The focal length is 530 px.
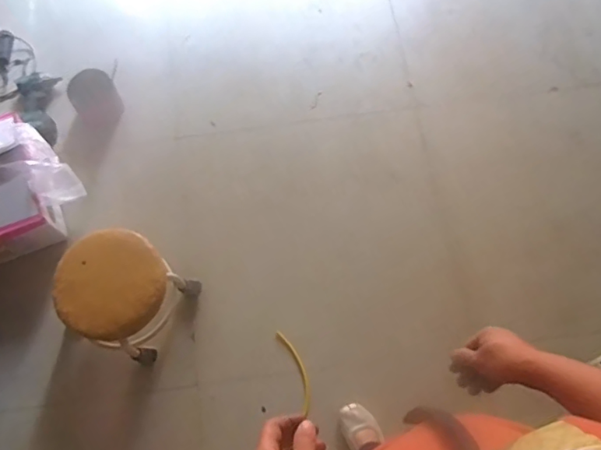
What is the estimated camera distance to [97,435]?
4.537 ft

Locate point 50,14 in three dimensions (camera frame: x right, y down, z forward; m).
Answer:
(-1.035, -0.870, 2.153)

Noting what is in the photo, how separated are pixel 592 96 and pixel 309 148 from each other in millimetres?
929

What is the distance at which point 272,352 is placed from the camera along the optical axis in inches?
58.87

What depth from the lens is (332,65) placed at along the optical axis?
5.889 ft

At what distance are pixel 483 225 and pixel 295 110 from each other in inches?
27.74

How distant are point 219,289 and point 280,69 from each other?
31.10 inches

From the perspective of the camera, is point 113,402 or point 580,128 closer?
point 113,402

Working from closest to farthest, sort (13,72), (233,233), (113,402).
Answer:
(113,402), (233,233), (13,72)

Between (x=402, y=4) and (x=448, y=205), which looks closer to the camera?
(x=448, y=205)

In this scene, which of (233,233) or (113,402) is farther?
(233,233)

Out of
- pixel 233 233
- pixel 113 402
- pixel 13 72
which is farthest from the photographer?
pixel 13 72

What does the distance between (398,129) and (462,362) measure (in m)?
1.183

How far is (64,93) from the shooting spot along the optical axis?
5.752 feet

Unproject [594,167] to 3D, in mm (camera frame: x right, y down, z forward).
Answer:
(898, -174, 1690)

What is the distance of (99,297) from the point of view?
4.177 feet

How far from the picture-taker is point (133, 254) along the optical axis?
1343mm

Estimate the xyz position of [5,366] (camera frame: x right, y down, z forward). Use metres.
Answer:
(-0.812, 0.389, 1.393)

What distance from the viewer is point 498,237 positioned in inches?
64.92

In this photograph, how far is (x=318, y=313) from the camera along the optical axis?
1570 millimetres

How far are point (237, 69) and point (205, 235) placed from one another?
0.631m

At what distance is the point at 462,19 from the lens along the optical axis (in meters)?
1.859

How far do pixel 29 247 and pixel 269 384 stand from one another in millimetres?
791
